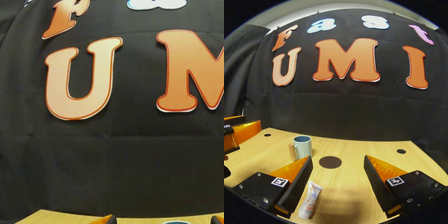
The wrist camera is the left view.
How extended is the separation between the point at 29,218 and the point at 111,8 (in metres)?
1.006

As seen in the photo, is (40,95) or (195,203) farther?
(40,95)

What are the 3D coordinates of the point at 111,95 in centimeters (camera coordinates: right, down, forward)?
(-0.4, -6.2, 61.1)

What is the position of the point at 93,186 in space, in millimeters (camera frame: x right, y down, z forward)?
(-78, 295, 599)

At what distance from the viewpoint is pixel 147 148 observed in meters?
0.558

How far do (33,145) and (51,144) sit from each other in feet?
0.315

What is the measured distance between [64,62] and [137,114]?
375 millimetres

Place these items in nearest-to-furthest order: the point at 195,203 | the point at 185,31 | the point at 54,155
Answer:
the point at 195,203, the point at 185,31, the point at 54,155

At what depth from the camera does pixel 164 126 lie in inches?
21.62

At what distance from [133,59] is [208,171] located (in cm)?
49.7

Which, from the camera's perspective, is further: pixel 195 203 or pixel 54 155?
pixel 54 155

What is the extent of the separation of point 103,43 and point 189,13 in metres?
0.360

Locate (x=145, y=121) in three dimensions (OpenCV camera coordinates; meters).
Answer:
(0.107, 0.033, 0.568)

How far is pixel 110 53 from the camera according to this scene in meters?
0.634

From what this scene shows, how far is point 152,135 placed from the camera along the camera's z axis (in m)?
0.557

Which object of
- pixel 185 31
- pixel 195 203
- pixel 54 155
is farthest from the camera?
pixel 54 155

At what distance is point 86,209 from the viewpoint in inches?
23.67

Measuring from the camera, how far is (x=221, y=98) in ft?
1.645

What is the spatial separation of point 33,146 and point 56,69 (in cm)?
35.5

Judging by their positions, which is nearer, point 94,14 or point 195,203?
point 195,203

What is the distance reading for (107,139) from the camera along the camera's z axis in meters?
0.599

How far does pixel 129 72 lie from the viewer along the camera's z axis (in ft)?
1.979

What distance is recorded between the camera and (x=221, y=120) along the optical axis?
497mm
